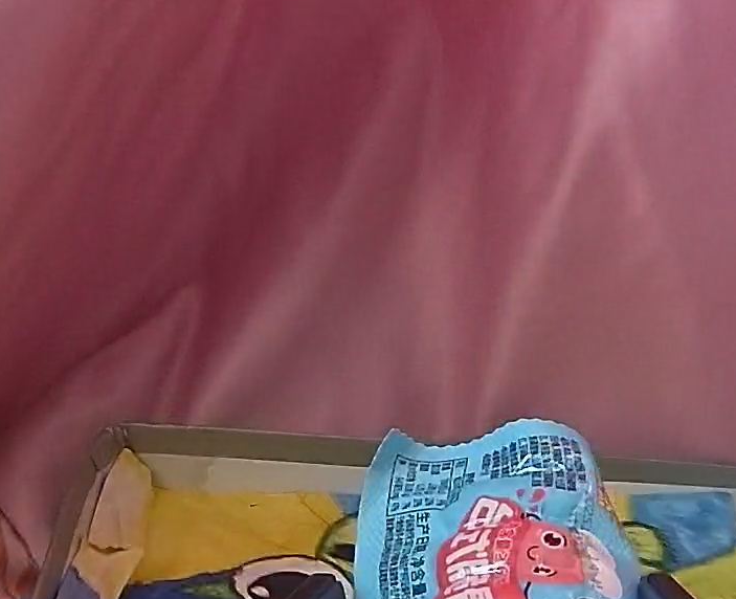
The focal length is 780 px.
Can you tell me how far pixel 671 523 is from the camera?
36.4 cm

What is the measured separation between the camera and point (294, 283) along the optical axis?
1.291ft

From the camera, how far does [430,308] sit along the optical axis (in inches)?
15.54

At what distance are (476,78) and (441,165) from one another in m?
0.050

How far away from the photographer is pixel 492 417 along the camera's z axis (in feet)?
1.262

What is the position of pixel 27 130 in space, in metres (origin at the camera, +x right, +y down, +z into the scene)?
(-0.127, -0.065, 0.267)

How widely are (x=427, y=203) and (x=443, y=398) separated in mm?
100

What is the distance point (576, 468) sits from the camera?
14.9cm

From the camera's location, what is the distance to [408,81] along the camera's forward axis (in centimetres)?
41.6

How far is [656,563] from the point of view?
335 millimetres

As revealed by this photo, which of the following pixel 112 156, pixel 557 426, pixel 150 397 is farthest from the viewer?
pixel 150 397

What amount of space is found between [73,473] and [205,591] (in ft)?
0.253

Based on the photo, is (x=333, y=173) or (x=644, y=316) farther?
(x=333, y=173)

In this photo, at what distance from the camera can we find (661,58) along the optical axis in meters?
0.313

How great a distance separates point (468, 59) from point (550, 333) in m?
0.153

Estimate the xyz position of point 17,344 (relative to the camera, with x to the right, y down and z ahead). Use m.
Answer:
(-0.161, 0.016, 0.333)

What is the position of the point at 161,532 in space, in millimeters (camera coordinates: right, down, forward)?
(-91, 97, 319)

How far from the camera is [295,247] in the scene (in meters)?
0.399

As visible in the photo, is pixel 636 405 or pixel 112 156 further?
pixel 636 405

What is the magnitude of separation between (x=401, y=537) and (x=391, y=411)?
0.251m

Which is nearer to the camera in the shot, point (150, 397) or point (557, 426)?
point (557, 426)

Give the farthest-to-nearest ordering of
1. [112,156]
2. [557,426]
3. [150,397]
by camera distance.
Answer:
[150,397]
[112,156]
[557,426]

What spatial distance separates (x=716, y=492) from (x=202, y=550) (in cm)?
26.2
